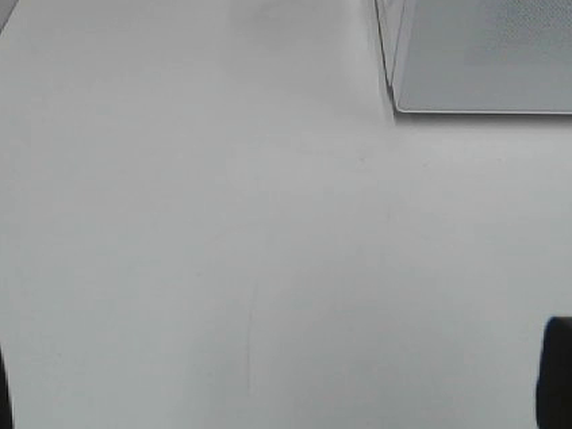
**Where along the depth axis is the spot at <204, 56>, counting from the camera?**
About 59.3 cm.

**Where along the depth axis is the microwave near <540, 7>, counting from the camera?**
About 45.5 cm.

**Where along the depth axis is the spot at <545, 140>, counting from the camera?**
About 51.9 cm.

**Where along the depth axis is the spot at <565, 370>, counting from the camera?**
About 11.3 cm.

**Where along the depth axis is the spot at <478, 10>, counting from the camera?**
About 45.8 cm.

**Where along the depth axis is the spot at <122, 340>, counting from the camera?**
About 40.5 cm.

